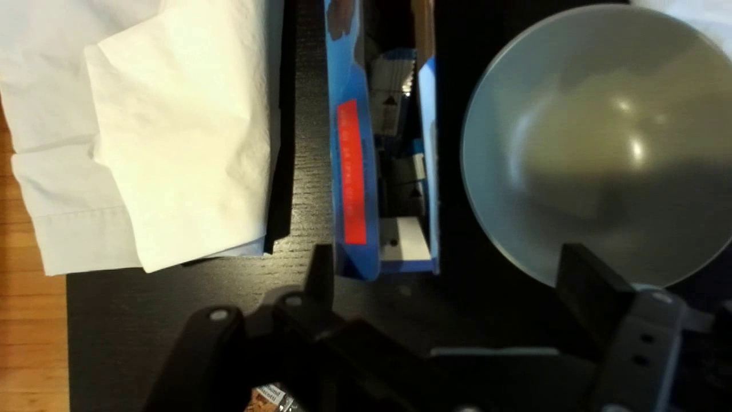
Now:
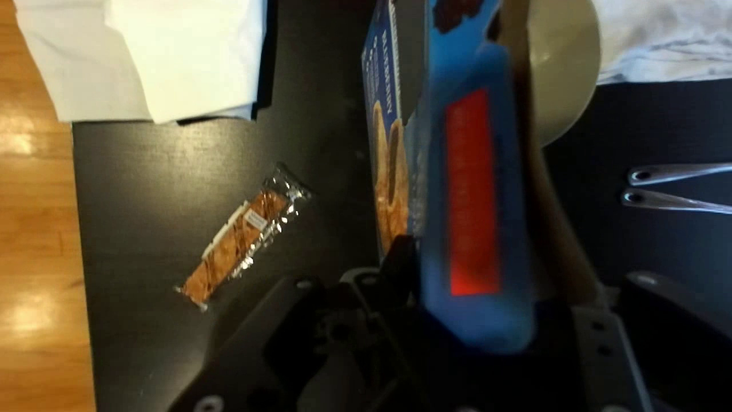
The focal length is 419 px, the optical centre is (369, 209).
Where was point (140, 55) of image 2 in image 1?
[132, 195]
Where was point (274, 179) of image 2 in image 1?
hidden
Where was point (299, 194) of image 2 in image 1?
hidden
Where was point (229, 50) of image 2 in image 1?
[229, 180]
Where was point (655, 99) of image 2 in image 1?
out of view
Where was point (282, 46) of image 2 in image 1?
[302, 164]
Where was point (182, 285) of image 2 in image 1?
out of view
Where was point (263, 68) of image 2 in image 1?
[280, 192]
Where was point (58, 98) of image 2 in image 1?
[48, 252]
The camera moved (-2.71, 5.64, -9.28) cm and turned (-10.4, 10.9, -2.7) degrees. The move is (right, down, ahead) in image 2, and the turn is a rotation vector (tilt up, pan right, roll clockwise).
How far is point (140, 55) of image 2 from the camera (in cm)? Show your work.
In image 1: (132, 195)
Lens distortion: small
Corrected for the turn = (132, 195) rotated by (10.4, -10.9, 2.7) degrees = (6, 94)
Disparity in x = 6 - 140 = -134 px
Pixels from centre = 6 - 369 = -363 px
Depth = (focal length · move right - pixels from centre · move ahead) / disparity = (419 · (-2.71) - (-363) · (-9.28)) / (-134) = (-1135.49 - 3368.64) / (-134) = -4504.13 / (-134) = 33.6 cm
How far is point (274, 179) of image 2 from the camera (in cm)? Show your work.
In image 1: hidden, so can't triangulate
Depth by eye ≈ 40.7 cm
